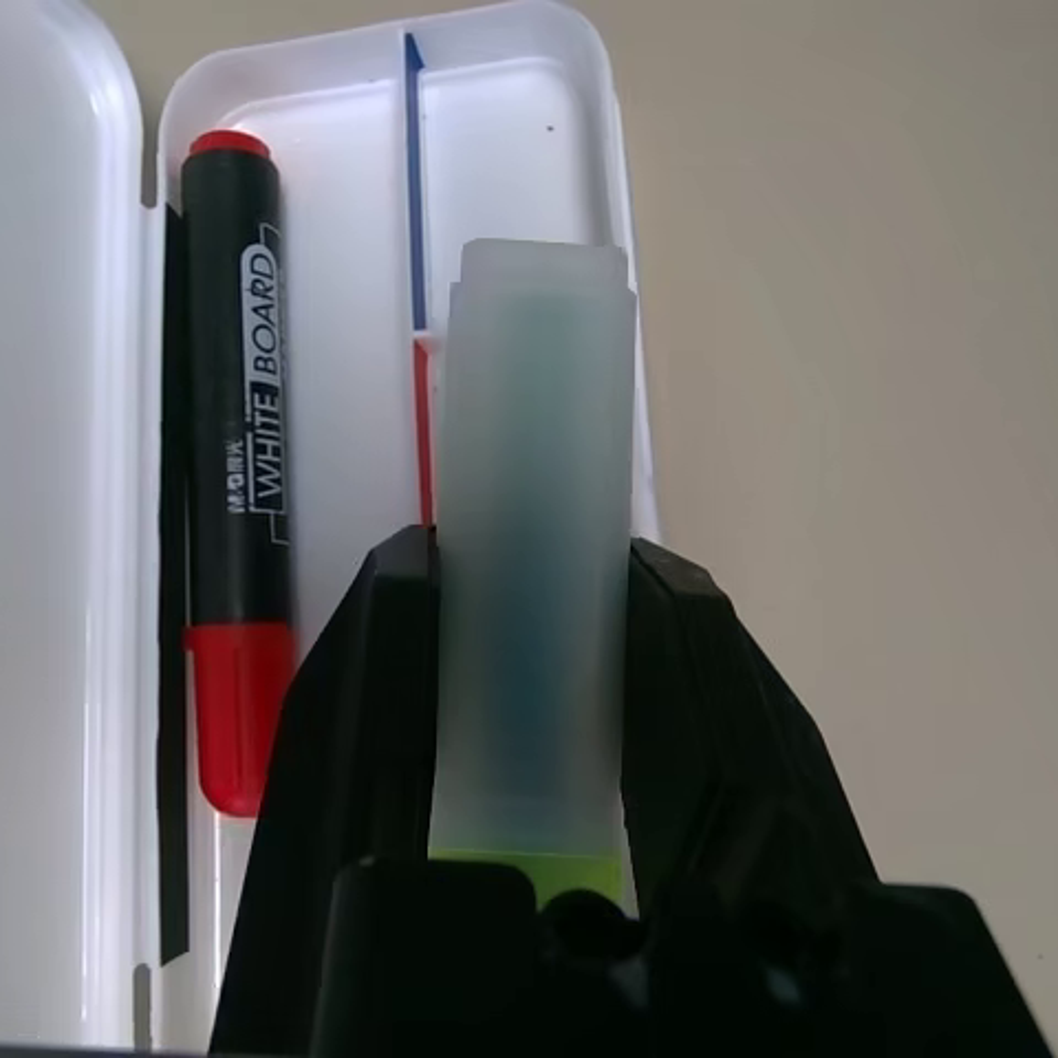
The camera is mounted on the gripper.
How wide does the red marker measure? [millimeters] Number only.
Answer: 16
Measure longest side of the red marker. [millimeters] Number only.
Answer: 124
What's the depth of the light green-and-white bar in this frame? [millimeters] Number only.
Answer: 109
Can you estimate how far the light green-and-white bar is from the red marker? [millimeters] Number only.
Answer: 65
